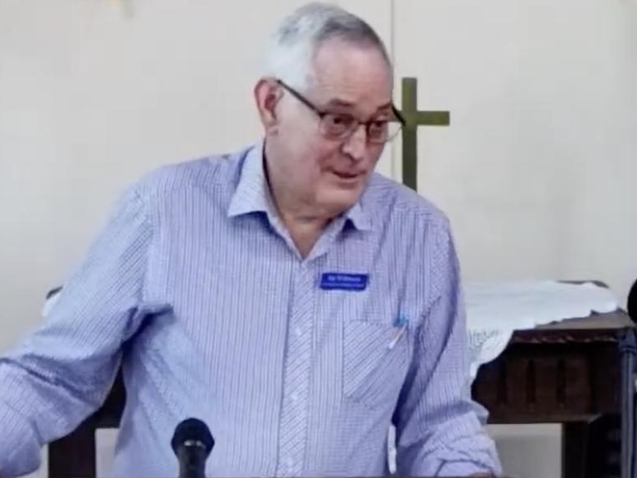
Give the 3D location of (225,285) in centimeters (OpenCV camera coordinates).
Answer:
(-13, 6, 448)

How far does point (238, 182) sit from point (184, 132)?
2784 mm

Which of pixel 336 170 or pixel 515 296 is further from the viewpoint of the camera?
pixel 515 296

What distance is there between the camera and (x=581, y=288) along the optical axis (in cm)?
681

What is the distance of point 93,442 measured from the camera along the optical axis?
6.23m

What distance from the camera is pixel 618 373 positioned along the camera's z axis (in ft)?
19.9

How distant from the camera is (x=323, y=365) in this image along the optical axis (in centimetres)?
443

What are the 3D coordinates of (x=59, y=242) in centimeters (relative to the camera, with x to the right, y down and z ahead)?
(-58, 1, 737)

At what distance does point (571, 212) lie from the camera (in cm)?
757

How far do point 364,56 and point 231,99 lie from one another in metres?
3.19

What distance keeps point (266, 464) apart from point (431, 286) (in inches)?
14.7

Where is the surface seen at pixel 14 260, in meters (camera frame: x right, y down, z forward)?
(-0.68, 0.05, 7.37)

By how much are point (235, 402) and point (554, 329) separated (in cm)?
179

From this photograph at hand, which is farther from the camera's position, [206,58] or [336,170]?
[206,58]

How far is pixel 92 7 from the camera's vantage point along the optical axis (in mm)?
7271

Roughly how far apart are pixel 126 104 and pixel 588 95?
1.06 metres

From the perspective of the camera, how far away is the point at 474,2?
741cm

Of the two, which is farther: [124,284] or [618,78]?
[618,78]

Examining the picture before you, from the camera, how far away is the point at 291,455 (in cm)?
440

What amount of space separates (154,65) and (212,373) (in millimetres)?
2970

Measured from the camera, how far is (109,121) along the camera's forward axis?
7317mm
